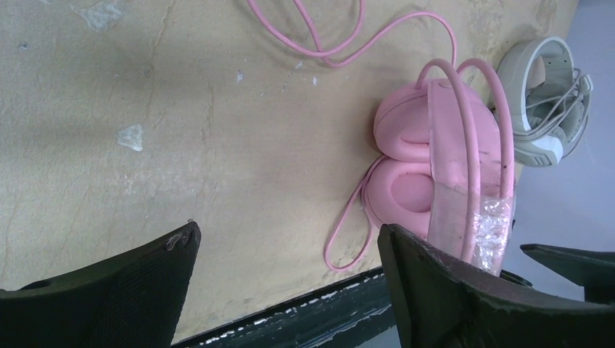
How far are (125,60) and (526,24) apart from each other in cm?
57.9

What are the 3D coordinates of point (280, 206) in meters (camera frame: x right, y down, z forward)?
(-0.030, 0.028, 0.293)

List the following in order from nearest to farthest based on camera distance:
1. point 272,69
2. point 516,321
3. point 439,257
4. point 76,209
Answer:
1. point 516,321
2. point 439,257
3. point 76,209
4. point 272,69

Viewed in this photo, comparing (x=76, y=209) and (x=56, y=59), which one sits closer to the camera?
(x=56, y=59)

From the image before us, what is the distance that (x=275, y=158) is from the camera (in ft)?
0.896

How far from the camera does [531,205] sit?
2.356 ft

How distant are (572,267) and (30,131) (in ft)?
1.192

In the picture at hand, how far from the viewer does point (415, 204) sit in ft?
1.096

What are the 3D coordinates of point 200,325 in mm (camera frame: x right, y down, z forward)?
(-100, 134, 278)

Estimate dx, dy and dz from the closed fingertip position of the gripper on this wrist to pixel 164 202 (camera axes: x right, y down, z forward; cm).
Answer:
(-9.9, -0.6, 7.7)

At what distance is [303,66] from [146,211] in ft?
0.546

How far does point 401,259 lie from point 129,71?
7.34 inches

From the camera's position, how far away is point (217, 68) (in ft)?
0.719

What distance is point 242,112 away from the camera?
0.241 meters

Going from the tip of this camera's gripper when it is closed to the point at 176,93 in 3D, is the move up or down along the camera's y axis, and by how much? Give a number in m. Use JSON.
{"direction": "up", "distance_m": 0.081}

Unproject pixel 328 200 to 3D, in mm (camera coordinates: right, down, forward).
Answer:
(18, 25, 331)

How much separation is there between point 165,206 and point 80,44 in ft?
0.368

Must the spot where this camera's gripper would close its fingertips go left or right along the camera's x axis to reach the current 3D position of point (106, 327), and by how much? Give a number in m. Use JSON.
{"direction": "left", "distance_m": 0.045}

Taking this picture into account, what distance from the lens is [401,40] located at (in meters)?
0.326

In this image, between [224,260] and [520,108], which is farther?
[520,108]

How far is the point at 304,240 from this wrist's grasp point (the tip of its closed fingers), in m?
0.183

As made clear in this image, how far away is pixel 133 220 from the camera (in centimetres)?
21.5

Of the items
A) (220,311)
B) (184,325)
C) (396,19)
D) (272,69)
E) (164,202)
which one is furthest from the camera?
(396,19)

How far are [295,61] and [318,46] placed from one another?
2.5 cm

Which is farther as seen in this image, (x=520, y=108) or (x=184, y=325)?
(x=520, y=108)

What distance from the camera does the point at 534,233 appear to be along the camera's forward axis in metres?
0.719

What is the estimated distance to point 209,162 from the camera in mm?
236
